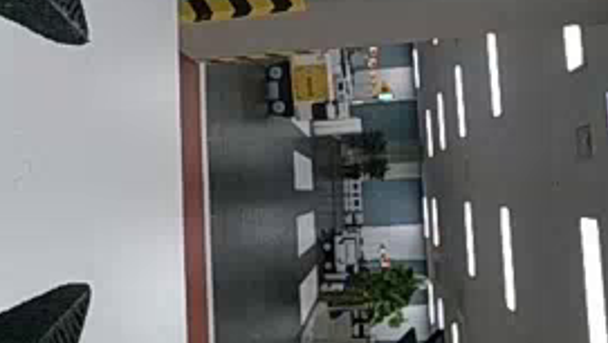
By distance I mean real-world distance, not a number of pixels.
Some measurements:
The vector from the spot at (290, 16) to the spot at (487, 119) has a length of 5.36 m.
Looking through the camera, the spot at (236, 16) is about 2.28 m away.
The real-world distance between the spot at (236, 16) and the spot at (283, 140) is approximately 3.85 m.
